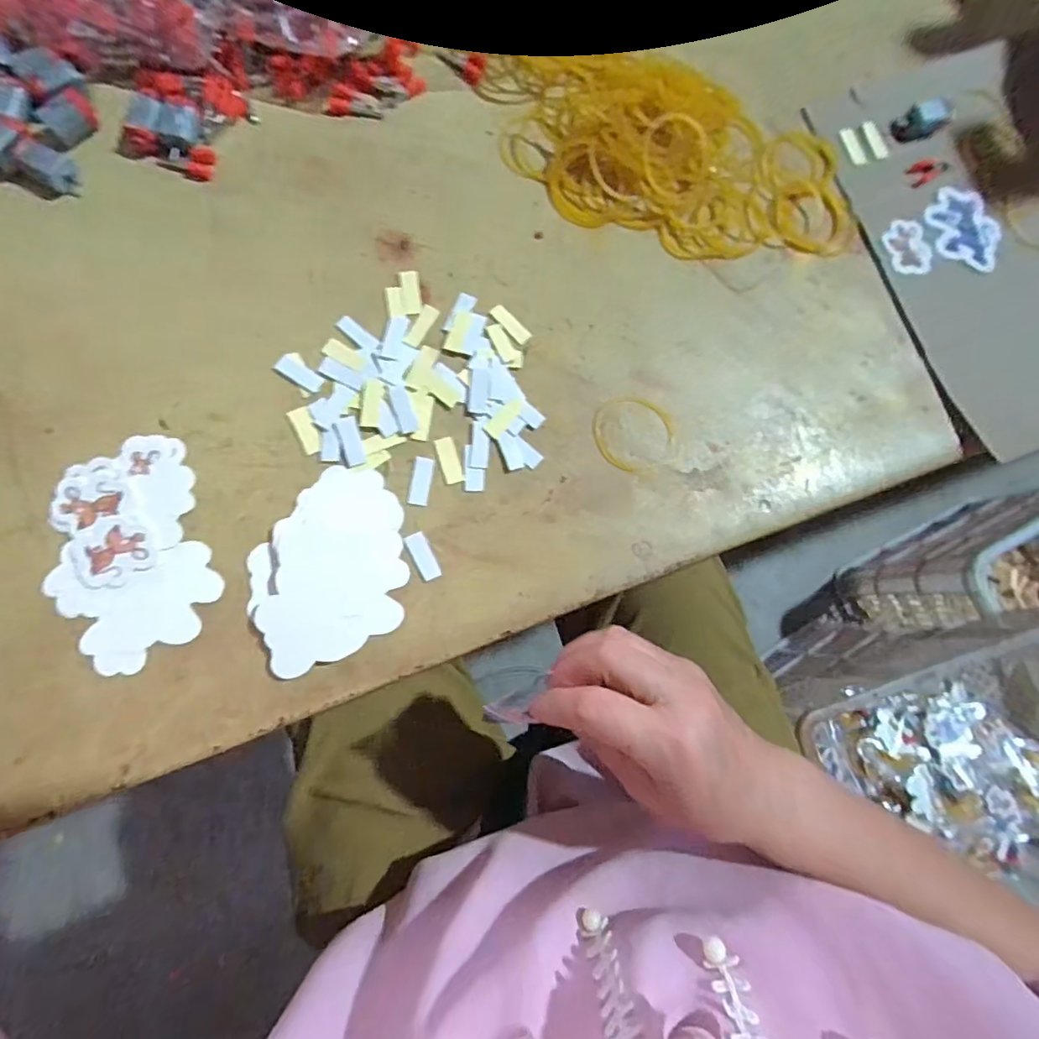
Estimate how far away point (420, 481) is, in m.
0.31
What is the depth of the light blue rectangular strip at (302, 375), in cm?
31.5
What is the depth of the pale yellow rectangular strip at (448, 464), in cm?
31.7
